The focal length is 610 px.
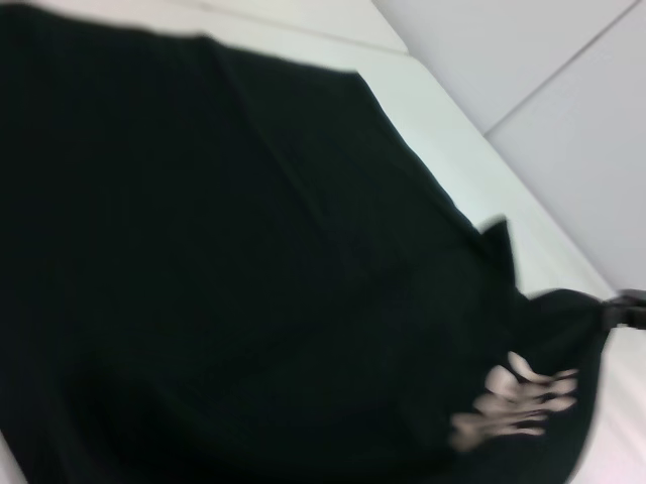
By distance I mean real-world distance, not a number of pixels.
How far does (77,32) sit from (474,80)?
2.206 ft

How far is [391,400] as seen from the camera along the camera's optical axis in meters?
0.371

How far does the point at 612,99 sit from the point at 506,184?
0.589ft

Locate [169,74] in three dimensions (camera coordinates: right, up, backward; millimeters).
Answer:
(-100, 116, -419)

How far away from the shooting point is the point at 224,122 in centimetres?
42.7

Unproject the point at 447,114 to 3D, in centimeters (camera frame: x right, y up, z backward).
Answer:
(18.5, 18.5, -86.9)

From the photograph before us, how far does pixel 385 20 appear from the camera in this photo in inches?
36.92

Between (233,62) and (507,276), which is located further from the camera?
(507,276)

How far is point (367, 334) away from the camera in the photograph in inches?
15.53

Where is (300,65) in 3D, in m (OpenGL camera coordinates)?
(-0.015, 0.172, -0.588)

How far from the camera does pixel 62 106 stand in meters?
0.336

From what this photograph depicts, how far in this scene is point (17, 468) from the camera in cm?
22.2

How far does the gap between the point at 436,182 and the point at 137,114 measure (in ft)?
1.202

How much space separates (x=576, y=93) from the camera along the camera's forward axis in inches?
33.90

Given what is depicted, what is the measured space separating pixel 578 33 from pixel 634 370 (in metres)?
0.450

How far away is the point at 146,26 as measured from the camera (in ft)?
1.501

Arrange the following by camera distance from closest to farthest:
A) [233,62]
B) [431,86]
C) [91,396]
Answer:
[91,396] → [233,62] → [431,86]

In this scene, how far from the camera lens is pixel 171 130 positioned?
1.259 ft

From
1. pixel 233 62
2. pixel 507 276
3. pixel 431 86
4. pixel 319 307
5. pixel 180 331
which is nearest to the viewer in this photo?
pixel 180 331

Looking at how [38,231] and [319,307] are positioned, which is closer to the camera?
[38,231]

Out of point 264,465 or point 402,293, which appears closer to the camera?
point 264,465

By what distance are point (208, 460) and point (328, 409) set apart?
3.29 inches

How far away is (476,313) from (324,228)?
0.533 ft
